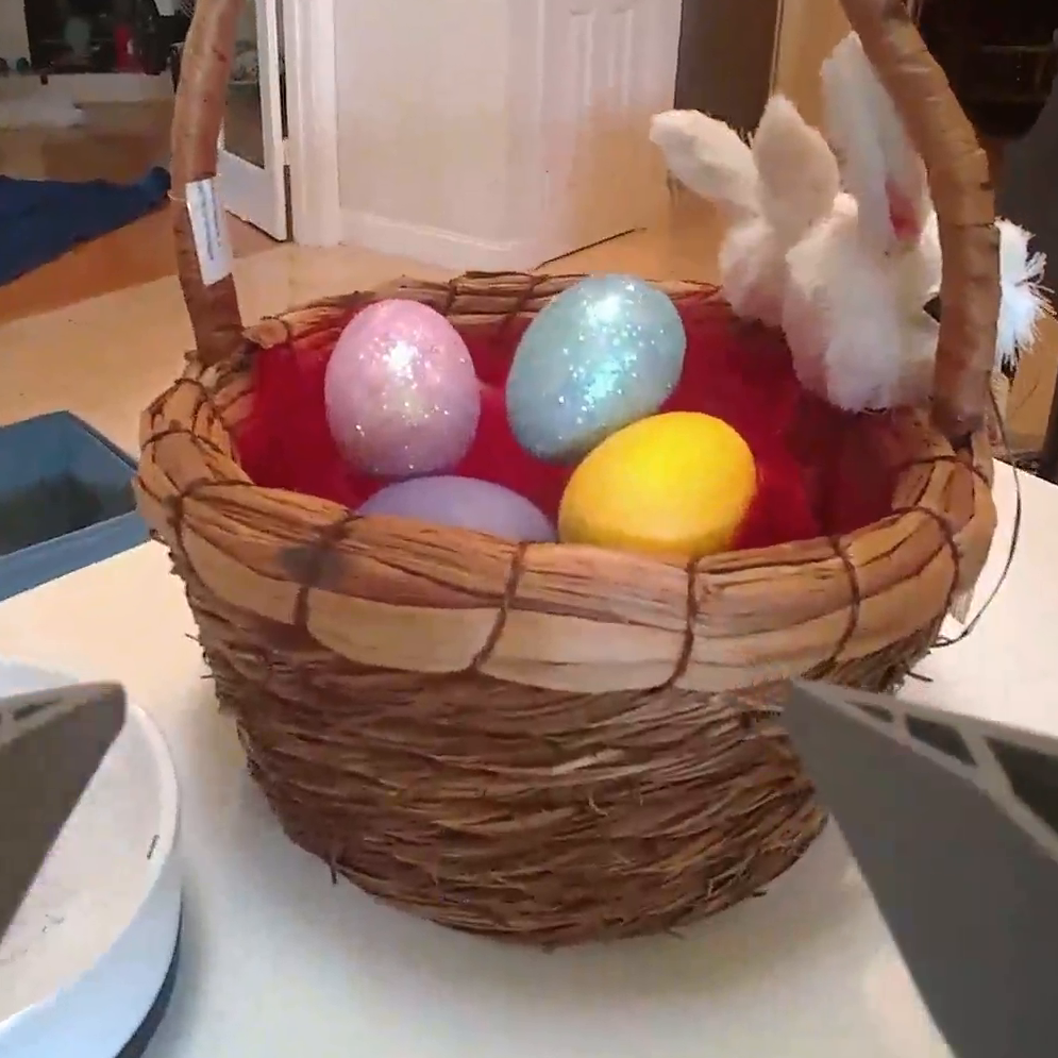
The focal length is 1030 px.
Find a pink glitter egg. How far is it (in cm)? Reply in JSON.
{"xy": [401, 386], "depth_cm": 25.6}
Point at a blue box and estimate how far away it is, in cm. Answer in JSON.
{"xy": [4, 509], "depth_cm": 159.4}
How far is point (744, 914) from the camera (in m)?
0.28
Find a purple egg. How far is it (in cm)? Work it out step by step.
Location: (453, 509)
Edges: (381, 490), (550, 520)
Size in the image = √((550 - 381)² + (520 - 490)²) = 172 px
Actual size ≈ 4.1 cm
Depth = focal length × actual size / size in the image = 1030 × 4.1 / 172 = 24.6 cm
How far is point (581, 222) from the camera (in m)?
3.64
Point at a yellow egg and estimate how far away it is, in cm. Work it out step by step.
Location: (658, 489)
Edges: (574, 468), (755, 498)
Size in the image = √((755 - 574)² + (498 - 468)²) = 183 px
Actual size ≈ 4.2 cm
Depth = focal length × actual size / size in the image = 1030 × 4.2 / 183 = 23.6 cm
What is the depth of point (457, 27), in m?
3.13
